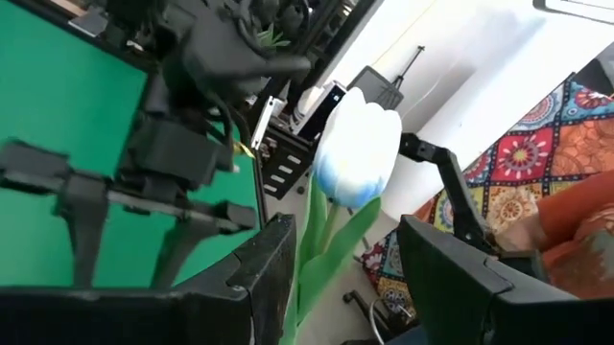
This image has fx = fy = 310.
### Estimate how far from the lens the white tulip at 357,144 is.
It's about 5.0 inches away.

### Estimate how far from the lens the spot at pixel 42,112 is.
It's about 18.0 inches away.

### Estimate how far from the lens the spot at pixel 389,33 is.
It's about 128.4 inches away.

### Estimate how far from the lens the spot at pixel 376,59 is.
It's about 133.5 inches away.

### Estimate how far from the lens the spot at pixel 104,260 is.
It's about 13.9 inches away.

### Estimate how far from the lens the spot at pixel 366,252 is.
It's about 110.2 inches away.

